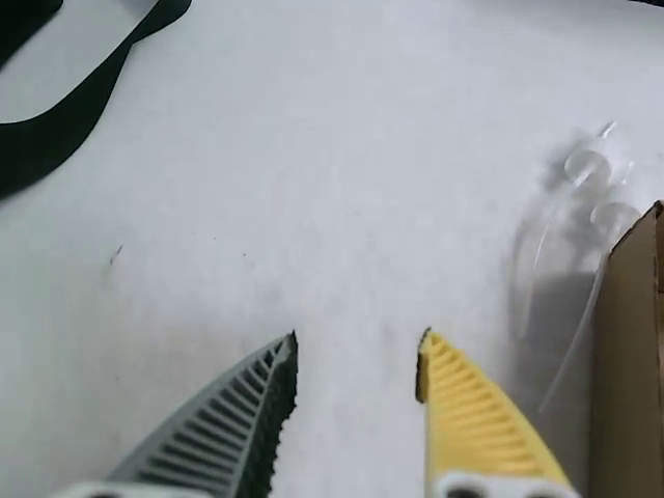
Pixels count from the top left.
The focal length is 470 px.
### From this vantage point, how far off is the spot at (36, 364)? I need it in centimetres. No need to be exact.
Around 20 centimetres

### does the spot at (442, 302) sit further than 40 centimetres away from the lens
No

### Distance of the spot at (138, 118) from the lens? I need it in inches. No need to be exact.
Around 11 inches

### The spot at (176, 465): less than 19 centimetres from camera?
Yes

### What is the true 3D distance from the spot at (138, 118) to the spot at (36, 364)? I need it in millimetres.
Around 155 millimetres

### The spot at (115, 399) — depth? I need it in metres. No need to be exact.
Around 0.19 metres

